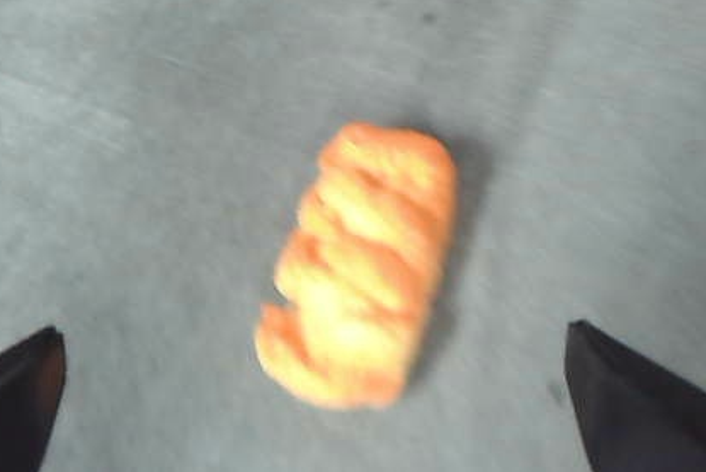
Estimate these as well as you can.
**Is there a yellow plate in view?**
no

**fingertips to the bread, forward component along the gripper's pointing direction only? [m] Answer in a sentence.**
Measured along the approach axis, the fingertips are short of the bread by 0.143 m.

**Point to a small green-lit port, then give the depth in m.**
There isn't a small green-lit port in this view.

